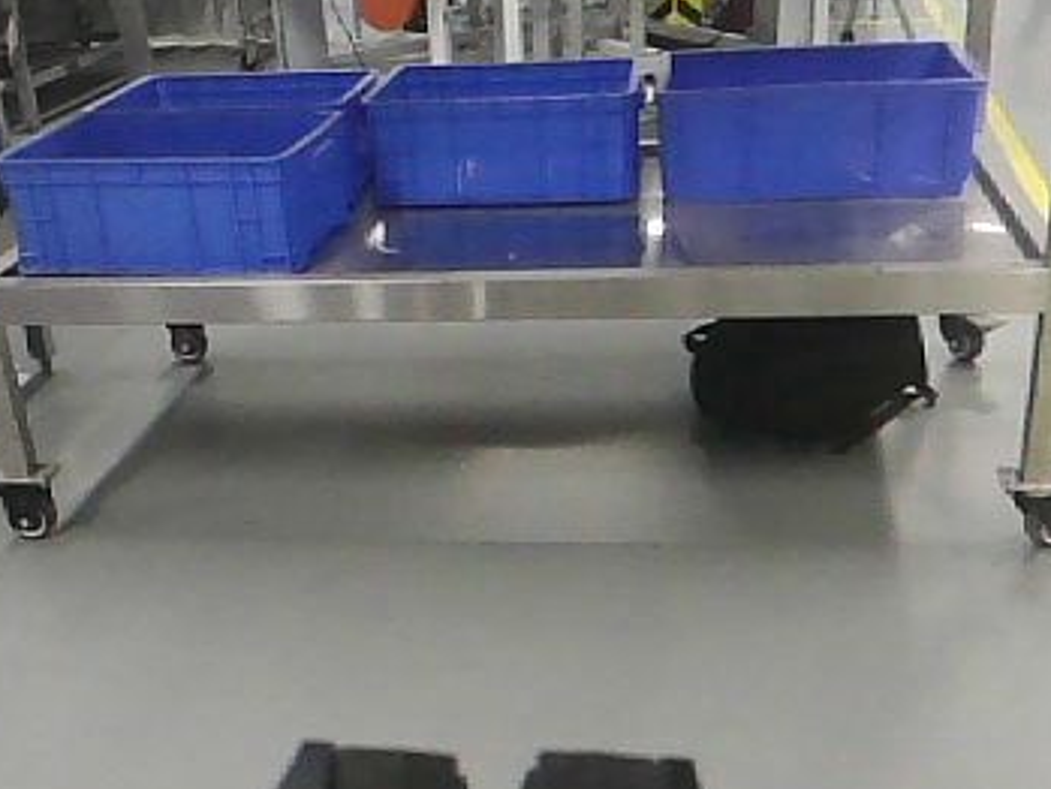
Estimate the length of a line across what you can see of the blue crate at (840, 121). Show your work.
True span ~ 43.7 cm
Opposite edges: (660, 125), (979, 118)
Span in the image = sqrt((979 - 660)**2 + (125 - 118)**2) = 319 px
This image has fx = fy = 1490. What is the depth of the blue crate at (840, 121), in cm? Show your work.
Depth = focal length * true span / span in the image = 1490 * 43.7 / 319 = 204.1 cm
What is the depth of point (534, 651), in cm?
180.3
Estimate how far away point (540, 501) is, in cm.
215.2
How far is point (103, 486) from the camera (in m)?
2.283
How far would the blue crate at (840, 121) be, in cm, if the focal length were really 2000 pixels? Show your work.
Depth = focal length * true span / span in the image = 2000 * 43.7 / 319 = 274.0 cm
